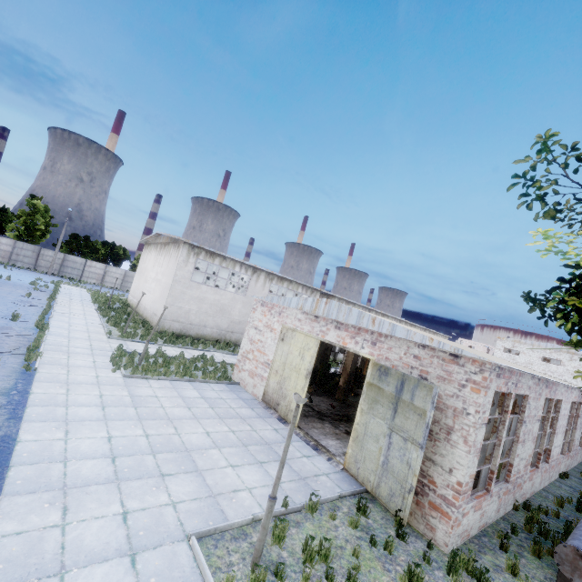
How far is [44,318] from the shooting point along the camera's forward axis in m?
18.2

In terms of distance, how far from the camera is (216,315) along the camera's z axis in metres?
26.8

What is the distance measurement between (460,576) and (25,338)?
62.3ft

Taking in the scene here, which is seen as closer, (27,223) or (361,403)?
(361,403)

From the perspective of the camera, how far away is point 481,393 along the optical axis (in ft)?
25.3

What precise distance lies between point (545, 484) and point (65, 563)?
19.1 metres

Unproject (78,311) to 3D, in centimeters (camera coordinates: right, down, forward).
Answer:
(-1758, 169, 2409)

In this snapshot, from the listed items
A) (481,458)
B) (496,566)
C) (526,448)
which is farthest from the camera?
(481,458)

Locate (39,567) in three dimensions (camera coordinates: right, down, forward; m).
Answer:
(-3.91, 4.31, 4.53)

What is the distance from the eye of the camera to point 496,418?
9328 mm

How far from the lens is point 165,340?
68.8 feet

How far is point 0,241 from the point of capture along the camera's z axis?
41188 millimetres

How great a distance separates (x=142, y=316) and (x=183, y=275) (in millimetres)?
7982

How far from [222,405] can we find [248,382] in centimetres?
308

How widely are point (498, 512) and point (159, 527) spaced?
10778 millimetres

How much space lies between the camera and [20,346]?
13.1 m

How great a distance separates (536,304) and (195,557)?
8424 mm

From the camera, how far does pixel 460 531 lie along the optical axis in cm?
782

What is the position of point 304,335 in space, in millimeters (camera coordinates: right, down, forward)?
(612, 2046, 13500)

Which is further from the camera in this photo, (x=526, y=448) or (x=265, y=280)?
(x=265, y=280)

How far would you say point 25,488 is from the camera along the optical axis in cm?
587

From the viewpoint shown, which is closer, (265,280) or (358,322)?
(358,322)

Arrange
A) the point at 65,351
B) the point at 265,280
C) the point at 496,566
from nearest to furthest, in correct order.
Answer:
the point at 496,566 → the point at 65,351 → the point at 265,280
